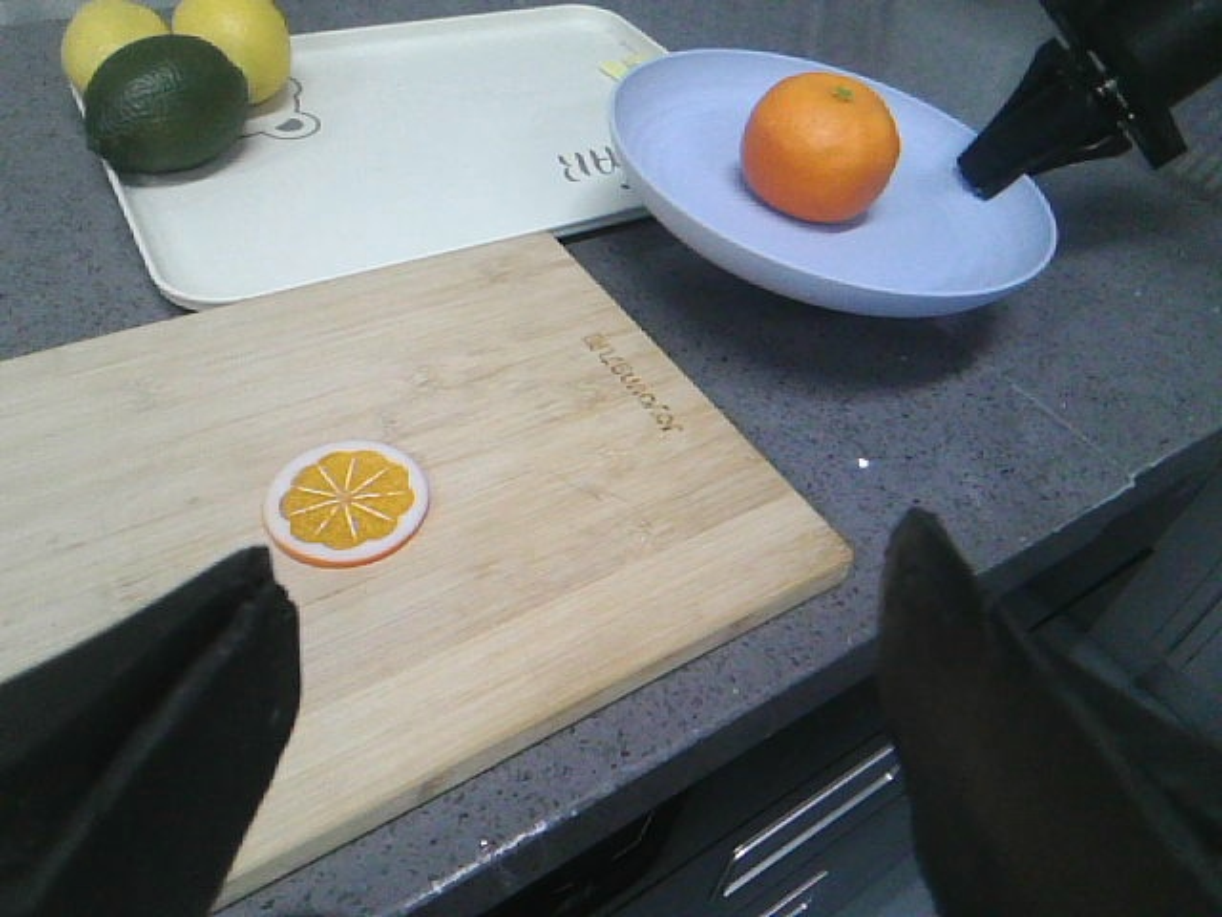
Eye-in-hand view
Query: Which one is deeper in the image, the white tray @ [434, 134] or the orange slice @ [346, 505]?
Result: The white tray.
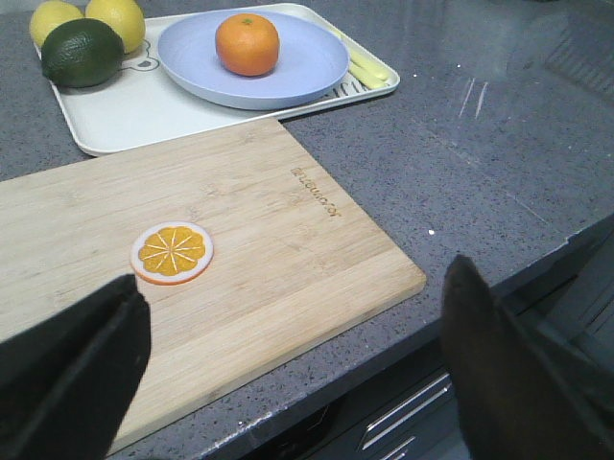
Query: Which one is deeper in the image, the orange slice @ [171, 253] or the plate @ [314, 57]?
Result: The plate.
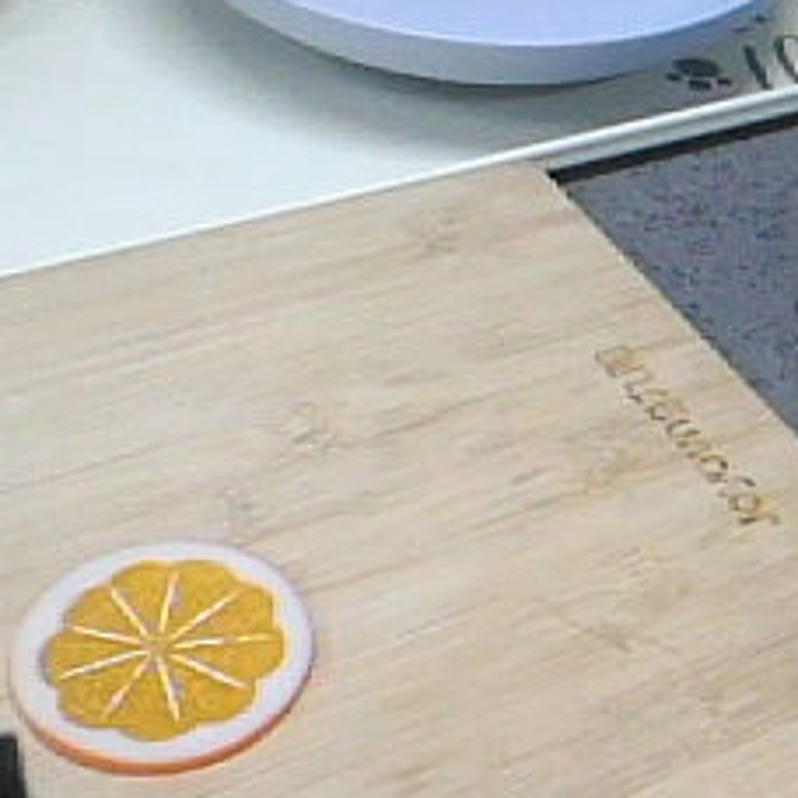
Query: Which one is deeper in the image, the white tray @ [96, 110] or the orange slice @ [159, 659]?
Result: The white tray.
